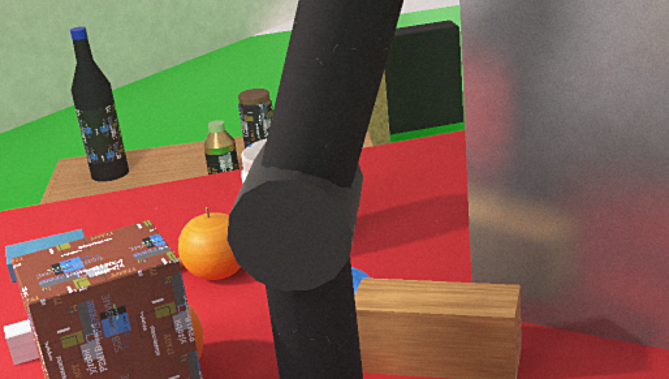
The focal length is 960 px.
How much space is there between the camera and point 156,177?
192.7 centimetres

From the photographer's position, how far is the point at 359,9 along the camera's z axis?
1.629ft

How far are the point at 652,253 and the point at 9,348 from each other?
51.6cm

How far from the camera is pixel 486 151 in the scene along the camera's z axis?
2.402ft

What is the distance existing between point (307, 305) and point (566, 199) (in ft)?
0.802

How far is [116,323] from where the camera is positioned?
23.29 inches

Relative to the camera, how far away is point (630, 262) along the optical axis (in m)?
0.711

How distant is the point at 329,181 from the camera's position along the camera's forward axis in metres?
0.543

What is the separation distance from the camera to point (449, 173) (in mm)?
1063

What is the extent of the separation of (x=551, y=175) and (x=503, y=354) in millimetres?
138

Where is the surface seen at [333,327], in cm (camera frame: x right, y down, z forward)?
(0.0, 8.5, 58.6)

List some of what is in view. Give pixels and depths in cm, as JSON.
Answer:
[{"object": "block", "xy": [439, 328], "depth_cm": 70.5}, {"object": "box", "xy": [111, 340], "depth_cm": 59.4}]

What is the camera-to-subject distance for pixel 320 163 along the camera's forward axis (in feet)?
1.757

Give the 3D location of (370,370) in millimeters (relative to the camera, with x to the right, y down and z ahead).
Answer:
(28, 140, 738)
